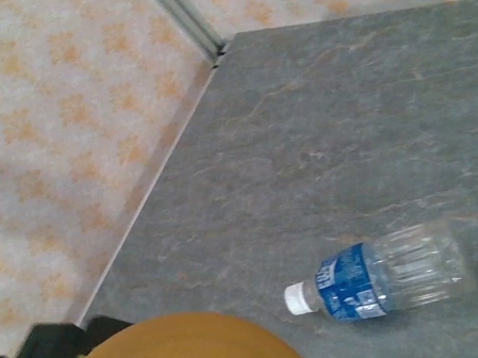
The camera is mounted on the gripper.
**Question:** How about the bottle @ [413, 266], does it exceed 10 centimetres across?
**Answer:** No

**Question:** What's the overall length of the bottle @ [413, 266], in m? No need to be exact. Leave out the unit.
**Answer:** 0.16

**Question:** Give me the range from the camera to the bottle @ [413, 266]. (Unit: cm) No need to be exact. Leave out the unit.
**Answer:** 34

